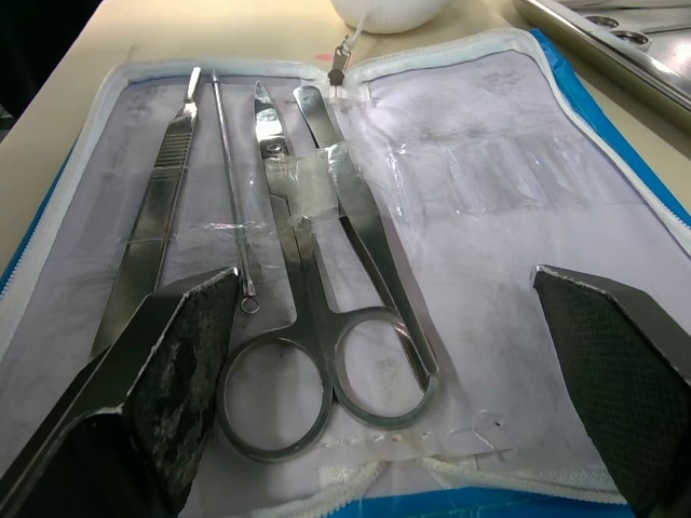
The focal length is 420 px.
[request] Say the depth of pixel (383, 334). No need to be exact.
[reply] 95 mm
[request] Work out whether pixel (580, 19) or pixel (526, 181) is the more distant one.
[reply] pixel (580, 19)
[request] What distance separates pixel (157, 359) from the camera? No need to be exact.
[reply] 61 mm
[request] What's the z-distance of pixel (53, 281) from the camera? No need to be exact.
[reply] 99 mm
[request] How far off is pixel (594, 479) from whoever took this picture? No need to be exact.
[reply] 74 mm
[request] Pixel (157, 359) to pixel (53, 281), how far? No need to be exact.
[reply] 57 mm
